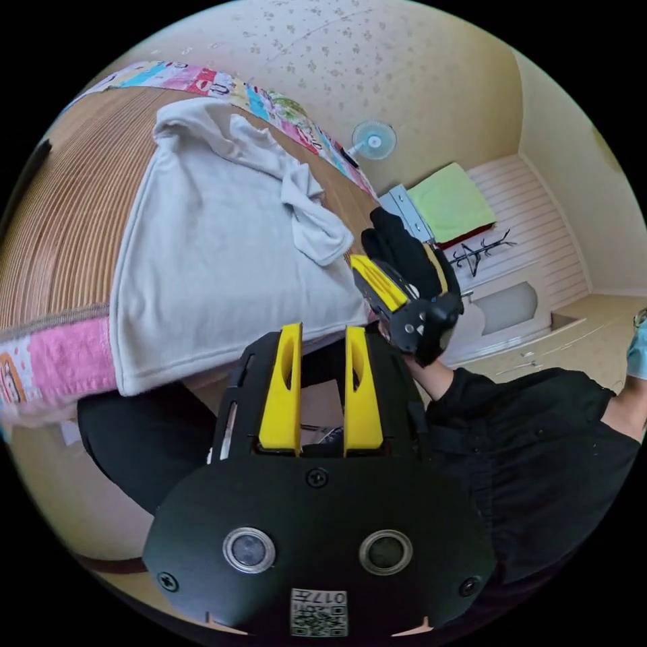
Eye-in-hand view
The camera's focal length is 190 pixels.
Range to pixel [458, 186]?
A) 2.3 feet B) 9.9 feet C) 4.7 feet D) 1.1 feet

C

Say whether pixel [401, 187] is located less than 10 feet from the camera that shot this.
A) No B) Yes

B

What's the camera-distance offset of pixel [414, 226] beyond pixel [201, 340]?
A) 5.3 feet B) 2.9 feet

A

